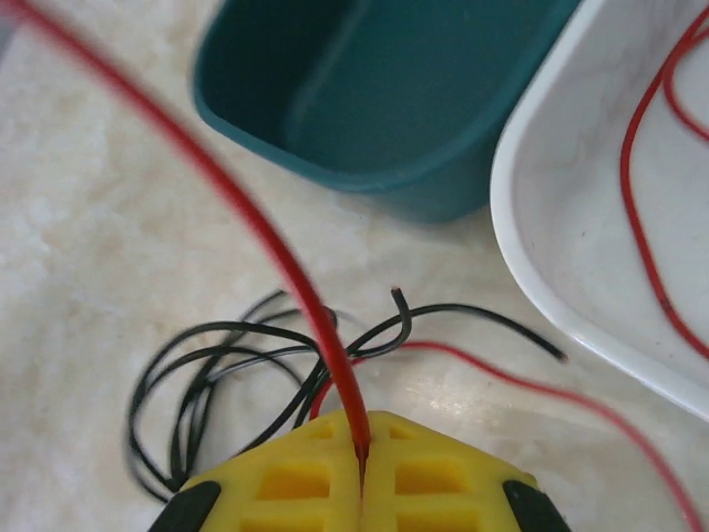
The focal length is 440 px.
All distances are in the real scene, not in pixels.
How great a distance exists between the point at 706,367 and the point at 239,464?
0.482 ft

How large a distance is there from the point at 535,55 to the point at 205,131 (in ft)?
0.773

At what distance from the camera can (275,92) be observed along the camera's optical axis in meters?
0.242

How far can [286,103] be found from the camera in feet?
0.816

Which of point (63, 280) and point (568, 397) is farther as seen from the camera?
point (63, 280)

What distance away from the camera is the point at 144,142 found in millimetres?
331

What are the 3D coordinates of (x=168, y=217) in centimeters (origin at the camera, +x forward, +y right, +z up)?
(28.9, -12.4, 3.5)

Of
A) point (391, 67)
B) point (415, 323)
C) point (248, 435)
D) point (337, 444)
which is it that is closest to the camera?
point (337, 444)

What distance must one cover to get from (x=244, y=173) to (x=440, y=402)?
17.8cm

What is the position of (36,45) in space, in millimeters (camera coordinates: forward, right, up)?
(494, -365, 257)

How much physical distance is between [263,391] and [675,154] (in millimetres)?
200

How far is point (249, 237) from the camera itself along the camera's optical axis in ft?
0.818

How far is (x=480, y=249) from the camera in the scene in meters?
0.185

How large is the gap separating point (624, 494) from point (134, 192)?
0.332 metres

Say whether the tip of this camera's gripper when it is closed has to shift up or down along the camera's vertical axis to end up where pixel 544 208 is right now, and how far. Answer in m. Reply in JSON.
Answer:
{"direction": "up", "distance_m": 0.056}

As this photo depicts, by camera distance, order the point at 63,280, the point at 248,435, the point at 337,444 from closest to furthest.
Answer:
the point at 337,444, the point at 248,435, the point at 63,280

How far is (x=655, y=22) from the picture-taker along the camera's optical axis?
0.152m

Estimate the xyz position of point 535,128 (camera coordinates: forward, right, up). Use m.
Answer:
(0.123, 0.052, 0.041)

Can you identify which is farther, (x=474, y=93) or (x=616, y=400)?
(x=474, y=93)

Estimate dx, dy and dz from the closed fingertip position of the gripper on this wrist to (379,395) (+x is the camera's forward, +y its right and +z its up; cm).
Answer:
(9.4, 1.0, -1.8)

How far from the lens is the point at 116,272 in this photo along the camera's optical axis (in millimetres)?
299

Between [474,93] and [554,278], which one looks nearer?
[554,278]

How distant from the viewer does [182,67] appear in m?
0.337

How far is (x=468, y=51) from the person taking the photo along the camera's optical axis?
0.698ft

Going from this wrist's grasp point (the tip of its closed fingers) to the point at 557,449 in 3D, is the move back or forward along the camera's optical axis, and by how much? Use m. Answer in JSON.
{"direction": "forward", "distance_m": 0.058}

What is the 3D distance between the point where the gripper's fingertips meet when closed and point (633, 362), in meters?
0.062
